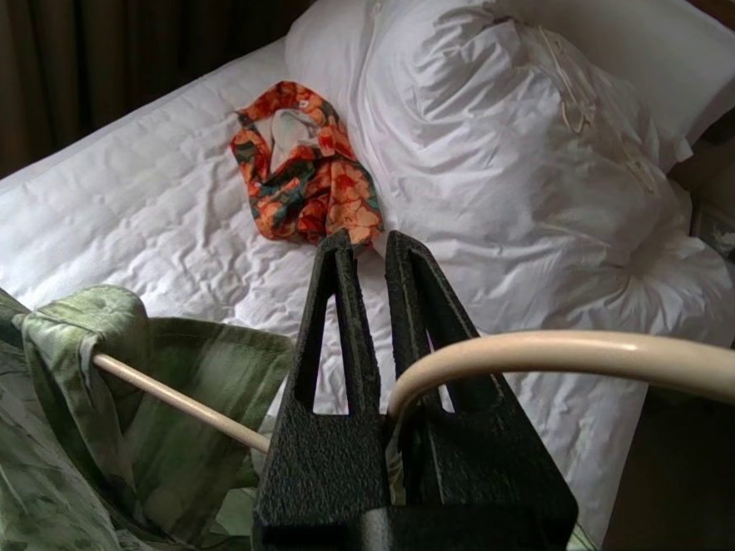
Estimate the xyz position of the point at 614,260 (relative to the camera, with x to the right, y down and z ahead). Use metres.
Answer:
(0.464, -0.029, 1.037)

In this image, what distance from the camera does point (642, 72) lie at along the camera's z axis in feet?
4.068

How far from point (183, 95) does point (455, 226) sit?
0.683 metres

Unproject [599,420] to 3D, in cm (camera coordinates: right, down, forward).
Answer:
(43.1, 27.1, 102.7)

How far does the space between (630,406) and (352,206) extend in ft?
2.221

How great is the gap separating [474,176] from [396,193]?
0.484 ft

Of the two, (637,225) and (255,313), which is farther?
(637,225)

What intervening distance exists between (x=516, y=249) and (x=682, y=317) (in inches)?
15.38

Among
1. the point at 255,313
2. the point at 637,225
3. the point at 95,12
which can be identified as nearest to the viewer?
the point at 255,313

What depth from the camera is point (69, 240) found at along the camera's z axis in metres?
0.873

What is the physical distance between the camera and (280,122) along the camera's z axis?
3.690ft

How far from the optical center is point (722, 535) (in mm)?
1662

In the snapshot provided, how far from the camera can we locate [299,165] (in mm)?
1004

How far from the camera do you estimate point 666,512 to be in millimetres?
1749

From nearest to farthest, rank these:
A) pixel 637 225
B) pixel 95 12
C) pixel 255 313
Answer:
pixel 255 313 < pixel 637 225 < pixel 95 12

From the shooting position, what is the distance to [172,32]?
1.832 metres

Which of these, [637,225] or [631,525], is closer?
[637,225]

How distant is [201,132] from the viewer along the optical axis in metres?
1.117

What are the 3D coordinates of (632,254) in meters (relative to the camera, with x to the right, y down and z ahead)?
(0.528, -0.043, 1.104)

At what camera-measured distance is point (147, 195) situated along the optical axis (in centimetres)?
98.3

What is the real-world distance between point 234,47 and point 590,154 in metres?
1.617

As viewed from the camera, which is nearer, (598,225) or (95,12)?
(598,225)

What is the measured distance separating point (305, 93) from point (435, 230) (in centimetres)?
42.8
